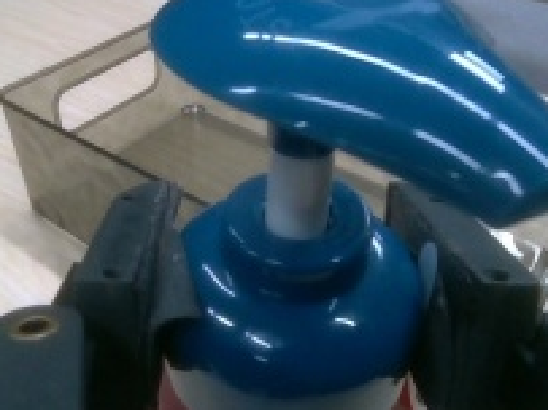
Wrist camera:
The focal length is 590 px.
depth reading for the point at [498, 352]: 73 millimeters
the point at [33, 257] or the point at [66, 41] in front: the point at [33, 257]
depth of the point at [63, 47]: 498 millimeters
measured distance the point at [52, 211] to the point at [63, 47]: 237 millimeters
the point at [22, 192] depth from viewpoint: 346 millimeters
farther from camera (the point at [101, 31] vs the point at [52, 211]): the point at [101, 31]
